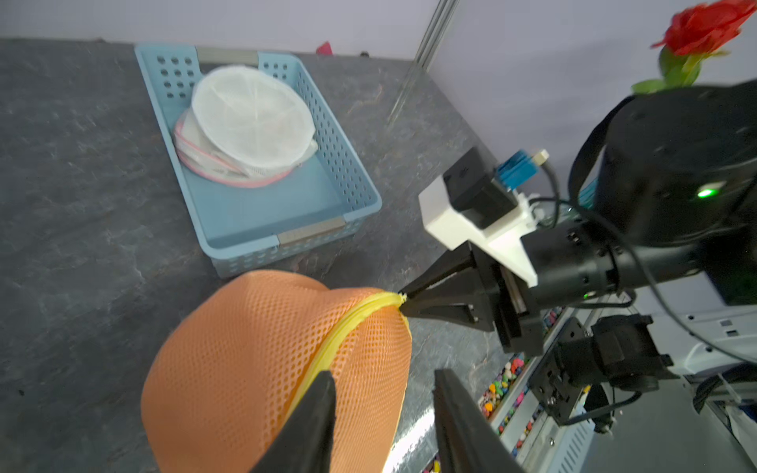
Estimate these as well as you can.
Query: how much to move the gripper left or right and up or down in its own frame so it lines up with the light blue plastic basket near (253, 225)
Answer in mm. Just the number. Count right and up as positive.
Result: (-171, -64)
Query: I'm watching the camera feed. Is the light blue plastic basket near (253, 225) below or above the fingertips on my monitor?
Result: Above
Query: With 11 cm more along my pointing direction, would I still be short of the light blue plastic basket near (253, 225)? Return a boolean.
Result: True
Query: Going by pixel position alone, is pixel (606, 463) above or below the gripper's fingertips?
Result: Below
